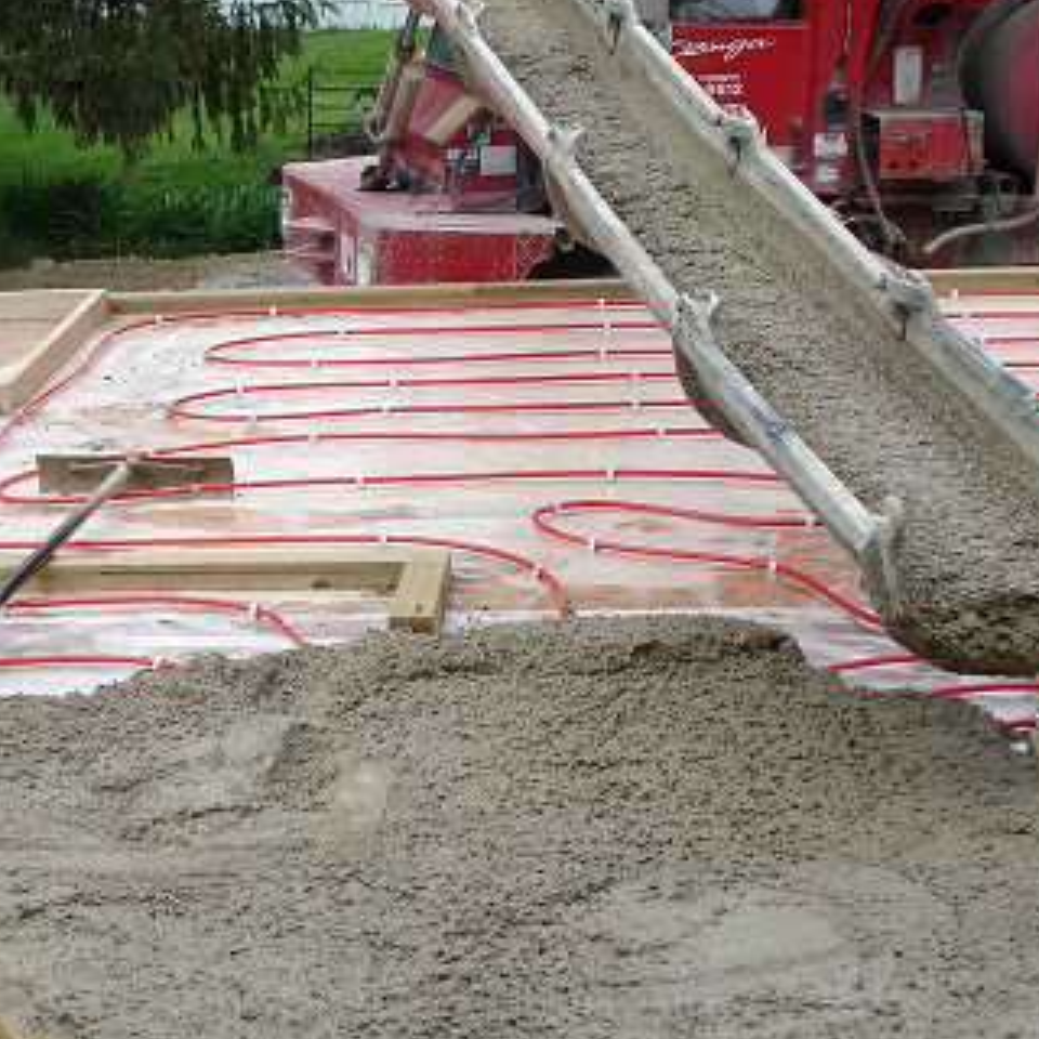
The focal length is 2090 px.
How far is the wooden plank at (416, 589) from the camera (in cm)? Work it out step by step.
Endpoints: (419, 547), (419, 633)
True size: about 17.5 cm
Size in pixels = 633 - 547 = 86 px
Depth = focal length * true size / size in pixels = 2090 * 17.5 / 86 = 425.3 cm
